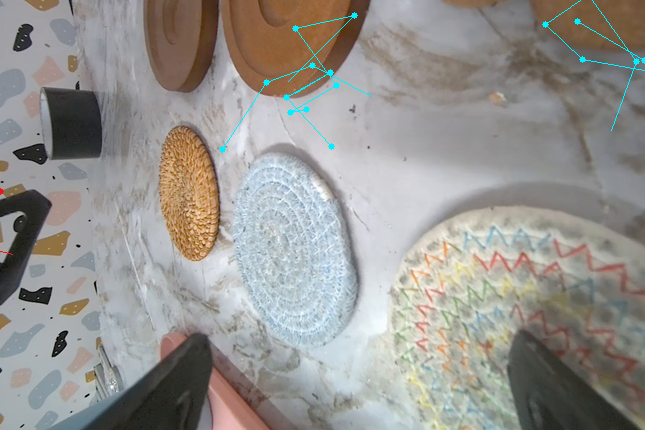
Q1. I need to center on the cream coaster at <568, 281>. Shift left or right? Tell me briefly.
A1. From what I can see, right.

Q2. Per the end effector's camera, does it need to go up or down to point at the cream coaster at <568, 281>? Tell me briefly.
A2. In the picture, up.

